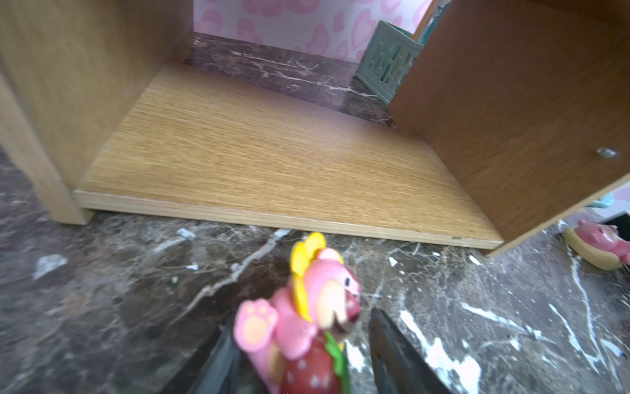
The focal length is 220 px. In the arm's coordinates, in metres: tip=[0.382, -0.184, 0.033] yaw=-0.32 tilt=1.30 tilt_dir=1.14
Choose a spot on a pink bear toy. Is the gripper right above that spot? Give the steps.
Pink bear toy: at (279, 324)
Going straight down, the gripper lands at: (308, 321)
Gap right in the picture ≈ -0.016 m
Gap up in the picture ≈ -0.006 m
Picture right, in the arm's axes = (cos(yaw), sin(yaw)) = (cos(-0.32), sin(-0.32)) = (0.949, -0.315)
Picture up, in the arm's axes = (-sin(yaw), cos(yaw)) = (0.315, 0.949)
Move = gap right × picture right + gap up × picture up = -0.016 × (0.949, -0.315) + (-0.006) × (0.315, 0.949) = (-0.017, -0.001) m
Goal = tip + move = (0.382, -0.184) + (-0.017, -0.001) = (0.365, -0.185) m
Length of the move = √((-0.017)² + (-0.001)²) = 0.017 m
Lined up (within 0.02 m)? 0.017 < 0.02, so yes
